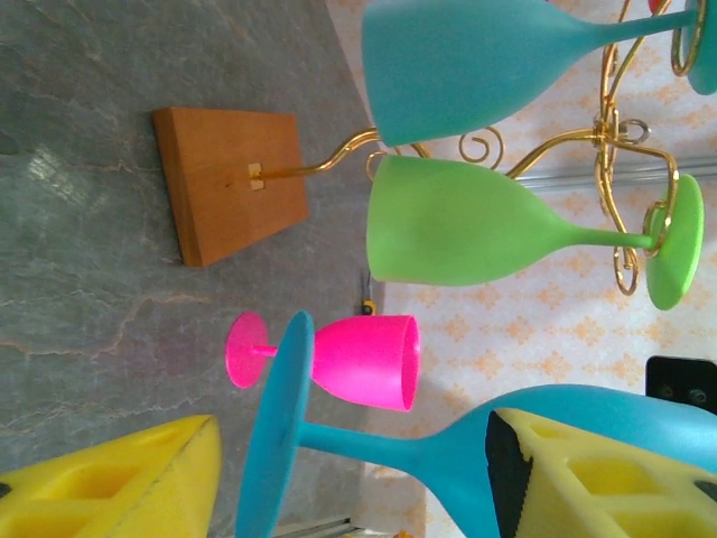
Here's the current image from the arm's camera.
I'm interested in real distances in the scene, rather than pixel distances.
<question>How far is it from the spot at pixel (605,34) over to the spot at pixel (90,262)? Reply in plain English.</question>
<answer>They're about 31.8 centimetres apart.</answer>
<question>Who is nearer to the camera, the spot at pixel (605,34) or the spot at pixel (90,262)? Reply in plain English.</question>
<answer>It looks like the spot at pixel (605,34) is nearer.</answer>
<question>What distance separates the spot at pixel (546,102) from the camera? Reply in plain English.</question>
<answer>It's about 80.1 centimetres away.</answer>
